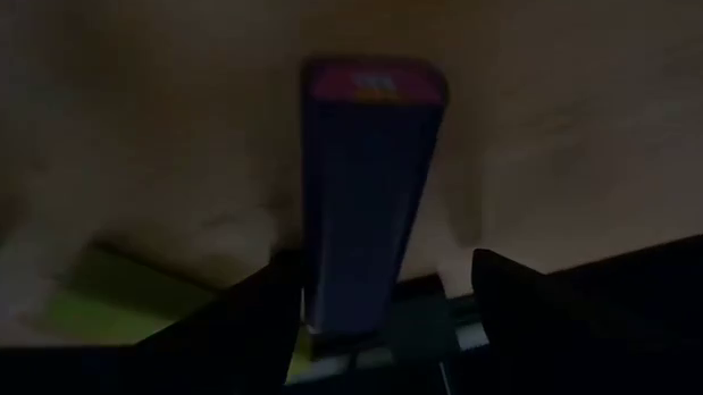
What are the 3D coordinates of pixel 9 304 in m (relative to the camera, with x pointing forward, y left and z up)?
(0.112, 0.104, -0.033)

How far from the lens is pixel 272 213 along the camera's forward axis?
9.1cm

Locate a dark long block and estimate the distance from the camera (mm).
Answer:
(366, 187), 73 mm

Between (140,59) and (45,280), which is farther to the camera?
(45,280)

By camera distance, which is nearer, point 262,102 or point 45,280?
point 262,102

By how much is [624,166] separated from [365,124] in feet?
0.223

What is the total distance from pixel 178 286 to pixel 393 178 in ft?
0.230

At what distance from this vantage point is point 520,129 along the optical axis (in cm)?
7.8

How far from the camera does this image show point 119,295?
93mm

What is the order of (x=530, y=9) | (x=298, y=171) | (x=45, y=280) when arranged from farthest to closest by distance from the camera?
(x=45, y=280) → (x=298, y=171) → (x=530, y=9)

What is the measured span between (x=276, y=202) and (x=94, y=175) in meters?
0.039

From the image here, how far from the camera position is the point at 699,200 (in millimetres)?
98

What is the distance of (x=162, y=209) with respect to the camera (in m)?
0.088

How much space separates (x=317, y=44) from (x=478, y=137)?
3.9 centimetres

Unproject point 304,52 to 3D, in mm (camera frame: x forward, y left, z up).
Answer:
(63, 8, 25)

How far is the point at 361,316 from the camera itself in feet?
0.352

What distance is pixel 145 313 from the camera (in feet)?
0.314

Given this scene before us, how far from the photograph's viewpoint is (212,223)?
3.63 inches
